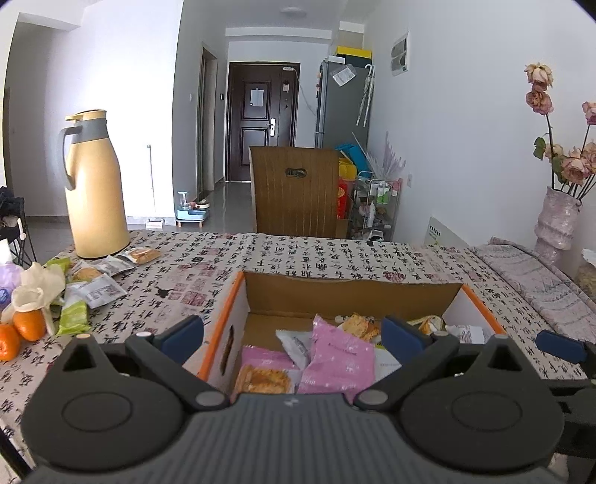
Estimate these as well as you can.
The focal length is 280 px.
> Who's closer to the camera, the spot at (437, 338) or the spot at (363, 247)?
The nearer one is the spot at (437, 338).
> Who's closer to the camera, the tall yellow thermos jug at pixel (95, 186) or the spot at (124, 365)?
The nearer one is the spot at (124, 365).
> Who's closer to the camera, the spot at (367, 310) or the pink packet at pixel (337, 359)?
The nearer one is the pink packet at pixel (337, 359).
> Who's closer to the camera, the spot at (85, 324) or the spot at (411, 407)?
The nearer one is the spot at (411, 407).
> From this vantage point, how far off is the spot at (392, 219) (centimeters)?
It's 204.9 cm away.
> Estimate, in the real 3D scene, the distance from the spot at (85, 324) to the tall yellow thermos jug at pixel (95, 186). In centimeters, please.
Around 29.5 cm, point to point.
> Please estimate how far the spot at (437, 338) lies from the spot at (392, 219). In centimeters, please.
It comes to 210.1 cm.
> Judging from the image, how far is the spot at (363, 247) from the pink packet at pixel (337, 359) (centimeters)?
roughly 43.3 cm
